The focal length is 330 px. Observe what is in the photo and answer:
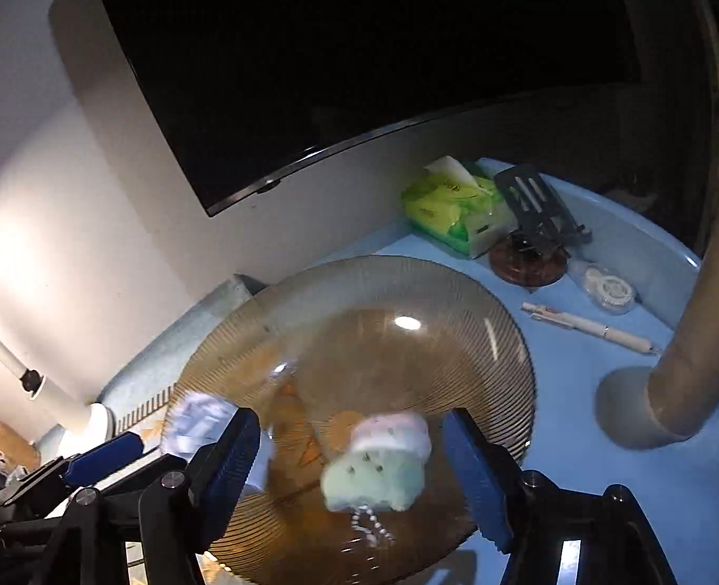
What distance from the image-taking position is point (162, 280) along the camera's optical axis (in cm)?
37.9

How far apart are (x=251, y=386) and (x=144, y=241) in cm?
24.0

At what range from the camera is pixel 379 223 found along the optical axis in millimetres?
475

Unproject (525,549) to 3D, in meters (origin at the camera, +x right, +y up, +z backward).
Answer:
(0.035, -0.051, -0.044)

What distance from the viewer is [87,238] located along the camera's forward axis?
30.4cm

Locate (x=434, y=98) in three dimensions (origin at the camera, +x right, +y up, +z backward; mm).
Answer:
(81, 211, -300)

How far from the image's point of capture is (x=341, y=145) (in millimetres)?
295

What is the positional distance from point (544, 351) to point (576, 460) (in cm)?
10.0

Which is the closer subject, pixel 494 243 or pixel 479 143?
pixel 494 243

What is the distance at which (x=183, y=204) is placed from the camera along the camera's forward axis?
35.0 centimetres

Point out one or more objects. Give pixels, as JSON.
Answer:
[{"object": "ribbed glass plate", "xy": [451, 293]}, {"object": "toppled bottle", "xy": [699, 361]}]

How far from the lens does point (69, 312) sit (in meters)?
0.323

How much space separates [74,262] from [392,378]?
1.382 feet

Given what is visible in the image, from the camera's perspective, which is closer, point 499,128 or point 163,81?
point 163,81

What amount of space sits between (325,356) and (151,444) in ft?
0.776

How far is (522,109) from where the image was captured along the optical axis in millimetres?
454

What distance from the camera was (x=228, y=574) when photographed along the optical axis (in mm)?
162
